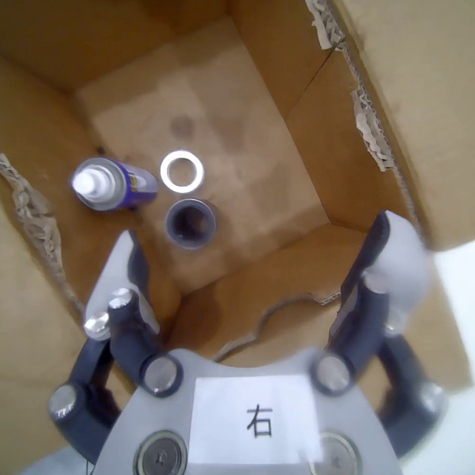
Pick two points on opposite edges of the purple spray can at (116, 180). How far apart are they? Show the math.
Real size ~ 4.4 cm
Edge pixels: (107, 211), (121, 163)
Size in pixels = sqrt((121 - 107)**2 + (211 - 163)**2) = 50 px
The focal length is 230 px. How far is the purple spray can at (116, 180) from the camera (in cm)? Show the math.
Depth = focal length * real size / size in pixels = 230 * 4.4 / 50 = 20.2 cm
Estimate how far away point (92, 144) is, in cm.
26.6
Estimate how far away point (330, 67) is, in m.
0.148
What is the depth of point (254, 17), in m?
0.206
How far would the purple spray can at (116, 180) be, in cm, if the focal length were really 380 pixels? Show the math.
Depth = focal length * real size / size in pixels = 380 * 4.4 / 50 = 33.4 cm
